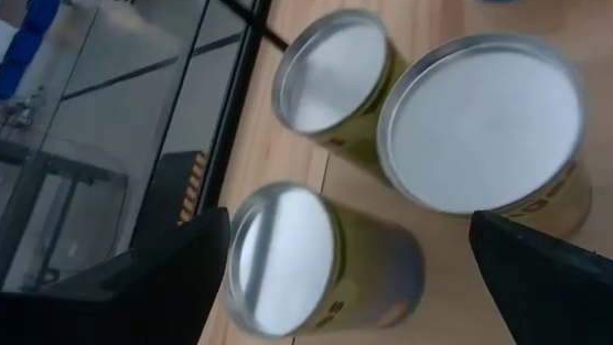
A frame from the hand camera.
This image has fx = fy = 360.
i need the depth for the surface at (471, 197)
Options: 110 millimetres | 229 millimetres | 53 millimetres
110 millimetres
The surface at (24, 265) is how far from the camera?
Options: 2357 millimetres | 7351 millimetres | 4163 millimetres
2357 millimetres
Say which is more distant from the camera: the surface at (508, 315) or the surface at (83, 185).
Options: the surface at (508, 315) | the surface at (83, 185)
the surface at (83, 185)
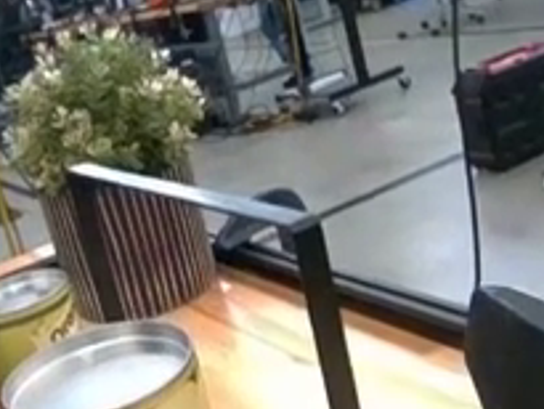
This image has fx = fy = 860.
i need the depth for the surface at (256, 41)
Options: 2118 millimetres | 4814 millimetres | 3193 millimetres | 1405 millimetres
4814 millimetres
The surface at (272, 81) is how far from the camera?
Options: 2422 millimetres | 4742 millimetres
4742 millimetres
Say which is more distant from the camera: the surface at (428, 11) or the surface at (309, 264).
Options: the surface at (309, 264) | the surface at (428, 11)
the surface at (428, 11)
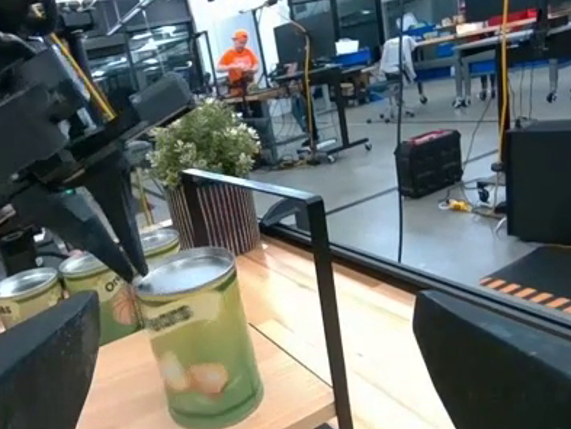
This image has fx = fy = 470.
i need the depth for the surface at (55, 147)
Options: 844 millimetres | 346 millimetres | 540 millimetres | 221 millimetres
221 millimetres
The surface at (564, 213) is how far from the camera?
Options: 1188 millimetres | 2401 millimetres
2401 millimetres
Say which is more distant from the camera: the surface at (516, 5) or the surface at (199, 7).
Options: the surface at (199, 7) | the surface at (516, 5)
the surface at (199, 7)
